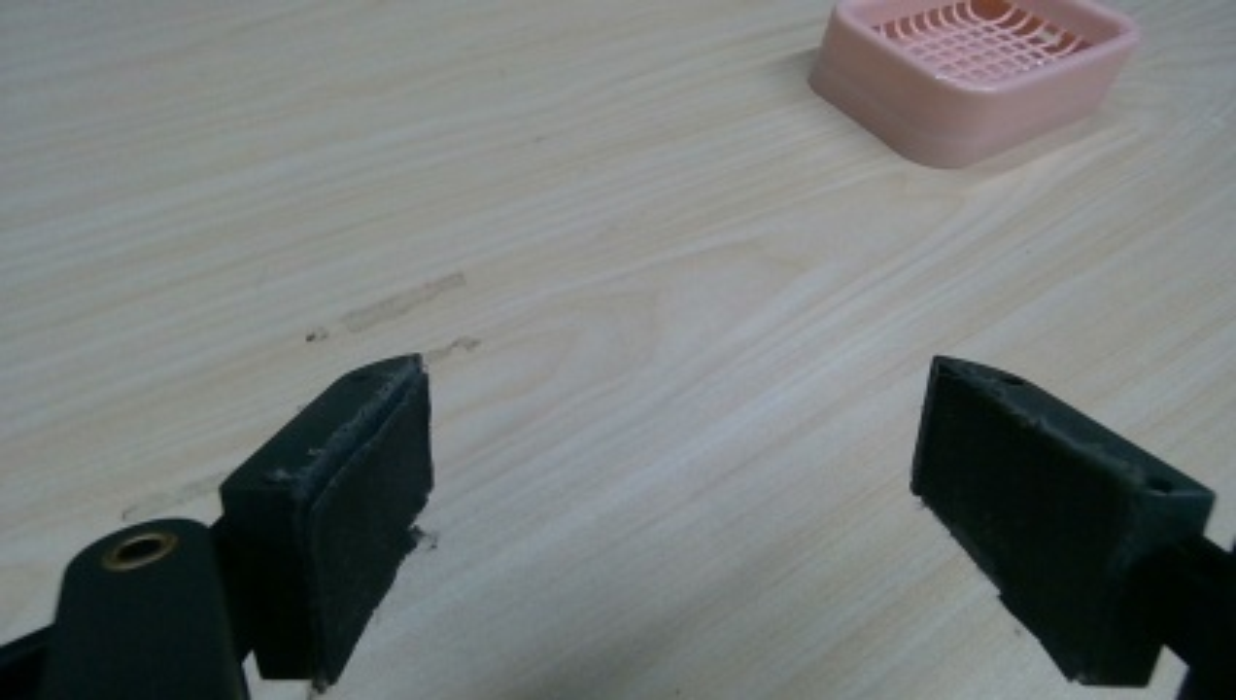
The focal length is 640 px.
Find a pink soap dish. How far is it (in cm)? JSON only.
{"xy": [1001, 91], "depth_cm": 23.5}
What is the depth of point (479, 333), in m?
0.195
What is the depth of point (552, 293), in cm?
20.6
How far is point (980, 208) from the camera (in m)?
0.243
